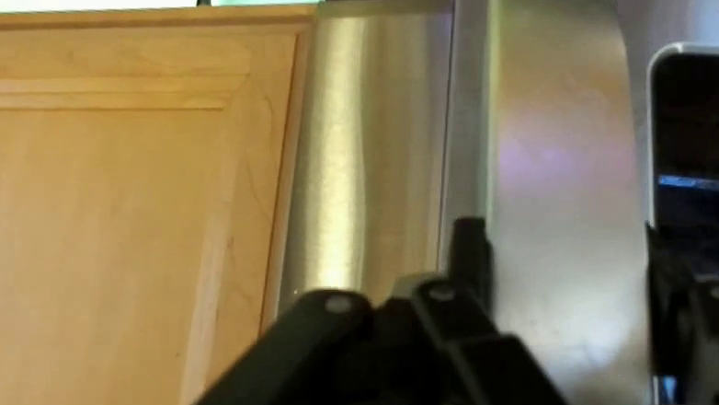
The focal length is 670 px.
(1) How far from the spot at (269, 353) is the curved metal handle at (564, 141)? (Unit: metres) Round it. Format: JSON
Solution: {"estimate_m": 0.09}
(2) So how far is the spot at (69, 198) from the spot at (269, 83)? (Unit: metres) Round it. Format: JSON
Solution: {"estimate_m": 0.15}
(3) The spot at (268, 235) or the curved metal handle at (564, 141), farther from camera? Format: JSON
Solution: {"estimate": "spot at (268, 235)"}
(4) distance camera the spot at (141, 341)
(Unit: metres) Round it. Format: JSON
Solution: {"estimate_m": 0.42}
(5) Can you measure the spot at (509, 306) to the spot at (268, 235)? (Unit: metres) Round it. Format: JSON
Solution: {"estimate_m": 0.28}
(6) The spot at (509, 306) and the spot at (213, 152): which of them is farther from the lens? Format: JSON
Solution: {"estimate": "spot at (213, 152)"}
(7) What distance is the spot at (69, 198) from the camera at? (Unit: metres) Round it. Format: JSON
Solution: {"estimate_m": 0.47}
